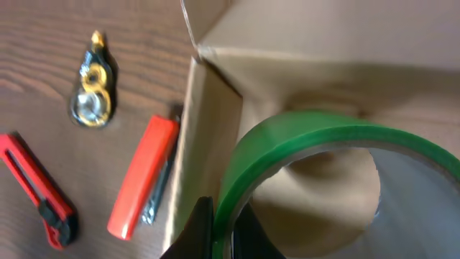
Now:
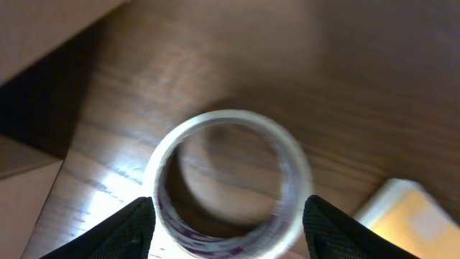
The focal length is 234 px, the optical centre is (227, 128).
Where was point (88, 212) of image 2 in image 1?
out of view
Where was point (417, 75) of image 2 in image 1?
out of view
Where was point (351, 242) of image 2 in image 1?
on the gripper
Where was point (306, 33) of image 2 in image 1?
out of view
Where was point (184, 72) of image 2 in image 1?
out of view
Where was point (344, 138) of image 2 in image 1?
out of view
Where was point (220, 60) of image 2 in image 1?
out of view
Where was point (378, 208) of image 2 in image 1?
out of view
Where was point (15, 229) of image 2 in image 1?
out of view
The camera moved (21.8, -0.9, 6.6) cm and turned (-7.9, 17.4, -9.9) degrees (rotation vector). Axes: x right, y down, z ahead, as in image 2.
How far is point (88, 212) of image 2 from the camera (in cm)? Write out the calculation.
Match in image 1: out of view, so can't triangulate
Depth by eye ≈ 14.5 cm
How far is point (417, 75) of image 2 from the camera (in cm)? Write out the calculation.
Match in image 1: out of view, so can't triangulate
Depth by eye ≈ 15.0 cm
